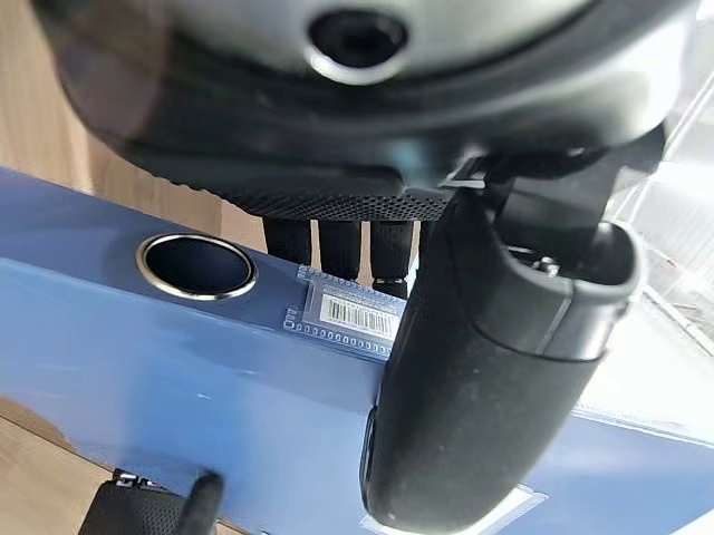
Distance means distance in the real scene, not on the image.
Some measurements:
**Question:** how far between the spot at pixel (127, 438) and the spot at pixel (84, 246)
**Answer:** ~9.2 centimeters

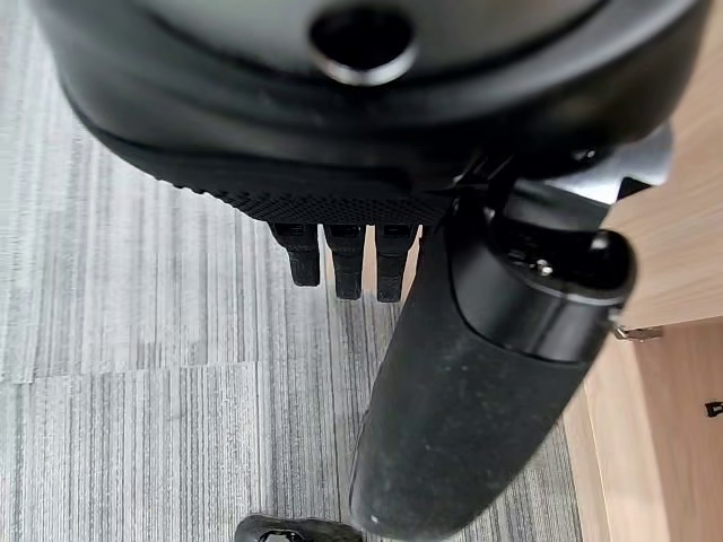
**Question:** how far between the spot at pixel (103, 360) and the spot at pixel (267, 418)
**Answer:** ~25.8 centimeters

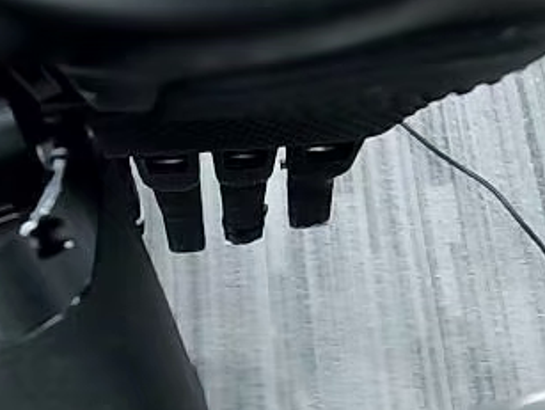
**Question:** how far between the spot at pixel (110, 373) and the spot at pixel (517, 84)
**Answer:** ~80.0 centimeters

